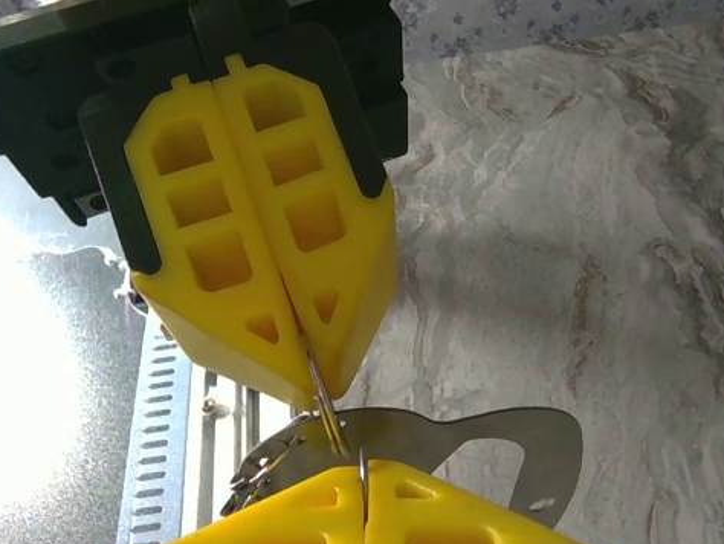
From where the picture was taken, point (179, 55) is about 0.119 m away.
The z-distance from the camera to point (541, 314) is 0.432 m.
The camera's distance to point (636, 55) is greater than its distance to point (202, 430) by 0.227 m.
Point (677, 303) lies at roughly 0.427 m from the camera.
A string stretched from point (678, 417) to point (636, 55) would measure 0.418 m.
